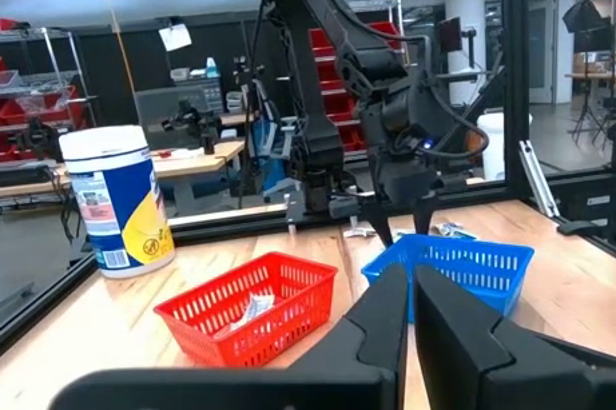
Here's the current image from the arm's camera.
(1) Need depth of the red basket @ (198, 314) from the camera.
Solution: 17.6 inches.
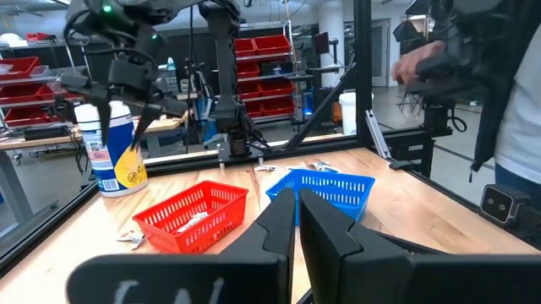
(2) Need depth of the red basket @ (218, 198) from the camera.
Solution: 19.8 inches.
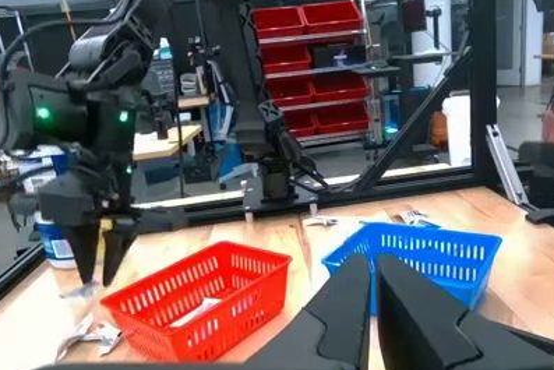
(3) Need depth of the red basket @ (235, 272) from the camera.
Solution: 20.1 inches.
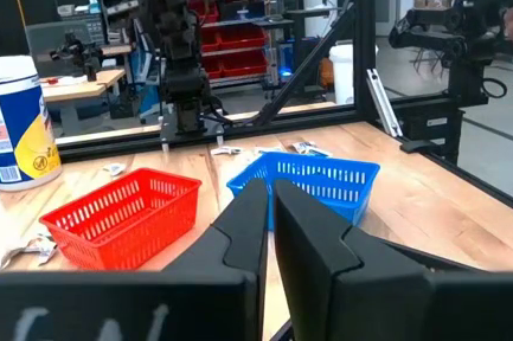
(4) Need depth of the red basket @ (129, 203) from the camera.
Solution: 19.6 inches.
